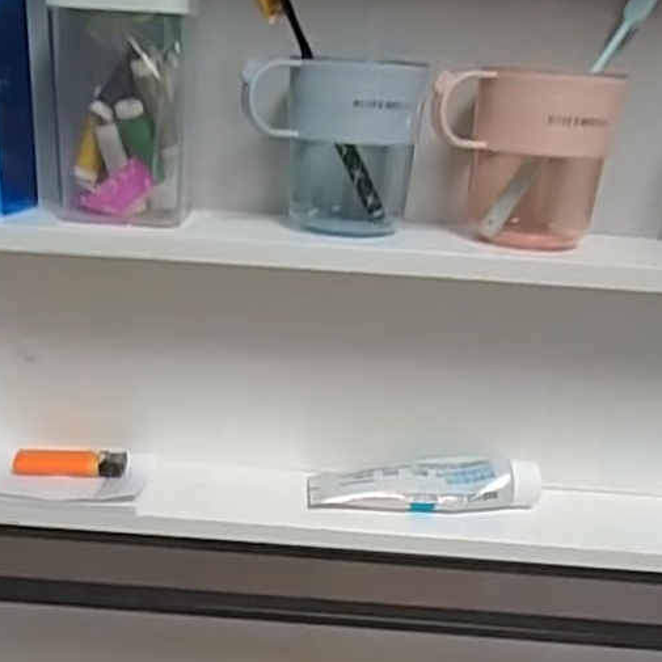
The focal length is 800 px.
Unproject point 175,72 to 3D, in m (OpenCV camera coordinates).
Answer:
(-0.095, -0.155, 0.487)

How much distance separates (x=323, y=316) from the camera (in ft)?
2.23

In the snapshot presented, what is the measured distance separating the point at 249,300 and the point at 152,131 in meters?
0.21

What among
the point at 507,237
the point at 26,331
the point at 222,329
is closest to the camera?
the point at 507,237

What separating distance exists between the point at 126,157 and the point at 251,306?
20.8 centimetres

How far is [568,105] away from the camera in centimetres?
47.9

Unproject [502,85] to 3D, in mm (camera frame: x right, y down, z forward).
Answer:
(99, -143, 491)

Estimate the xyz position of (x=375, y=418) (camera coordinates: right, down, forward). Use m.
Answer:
(0.037, 0.074, 0.673)

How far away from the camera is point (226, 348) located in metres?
0.67

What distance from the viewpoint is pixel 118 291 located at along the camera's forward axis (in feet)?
2.10

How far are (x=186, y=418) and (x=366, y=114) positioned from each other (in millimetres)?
302

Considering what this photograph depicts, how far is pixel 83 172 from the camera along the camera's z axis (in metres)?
0.50

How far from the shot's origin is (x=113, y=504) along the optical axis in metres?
0.54

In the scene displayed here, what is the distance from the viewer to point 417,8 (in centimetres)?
66.2

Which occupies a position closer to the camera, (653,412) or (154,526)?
(154,526)

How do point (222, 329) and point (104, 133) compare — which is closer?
point (104, 133)

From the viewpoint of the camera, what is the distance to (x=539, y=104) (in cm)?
48.0

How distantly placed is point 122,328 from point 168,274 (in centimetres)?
5.8

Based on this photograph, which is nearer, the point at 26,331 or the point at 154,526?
the point at 154,526

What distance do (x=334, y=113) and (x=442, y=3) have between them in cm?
22.9

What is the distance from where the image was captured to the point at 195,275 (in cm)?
66.1

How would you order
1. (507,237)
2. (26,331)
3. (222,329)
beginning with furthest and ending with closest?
1. (222,329)
2. (26,331)
3. (507,237)

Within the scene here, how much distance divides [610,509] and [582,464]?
4.1cm
